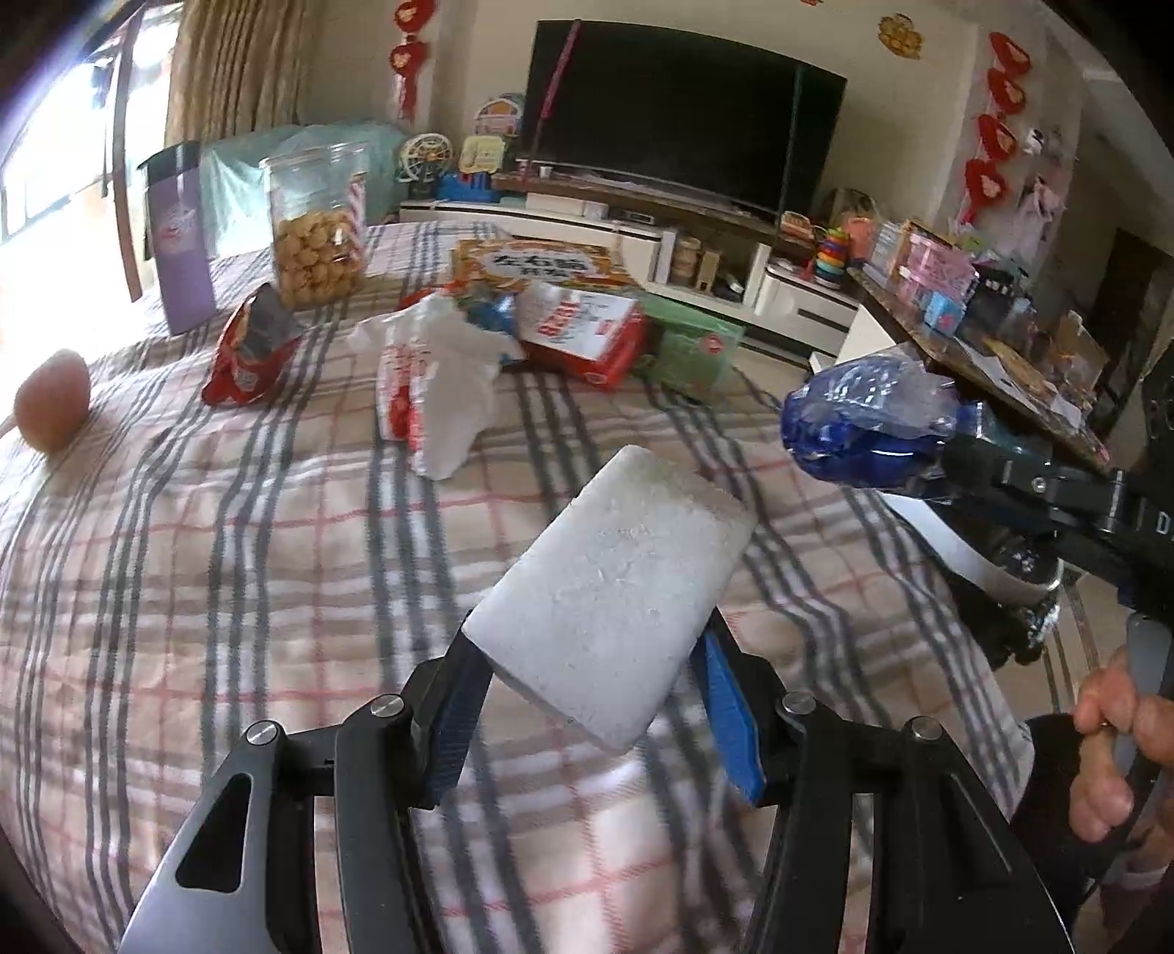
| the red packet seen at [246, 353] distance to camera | 19.1 centimeters |
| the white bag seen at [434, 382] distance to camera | 17.5 centimeters |
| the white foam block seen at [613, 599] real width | 4.7 centimeters |
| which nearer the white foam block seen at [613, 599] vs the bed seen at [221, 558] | the white foam block |
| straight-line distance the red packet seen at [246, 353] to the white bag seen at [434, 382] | 13.8 centimeters |
